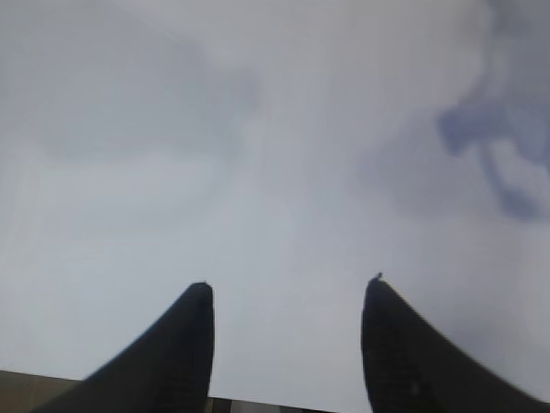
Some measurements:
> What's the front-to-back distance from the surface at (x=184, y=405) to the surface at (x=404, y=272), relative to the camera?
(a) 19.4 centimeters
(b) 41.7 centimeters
a
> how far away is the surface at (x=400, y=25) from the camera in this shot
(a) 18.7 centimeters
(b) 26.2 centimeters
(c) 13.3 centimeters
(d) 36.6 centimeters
b
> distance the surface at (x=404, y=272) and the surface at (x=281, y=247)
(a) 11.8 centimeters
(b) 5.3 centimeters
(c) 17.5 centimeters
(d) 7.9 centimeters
d
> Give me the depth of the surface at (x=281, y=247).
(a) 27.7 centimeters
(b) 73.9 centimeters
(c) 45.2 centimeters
a
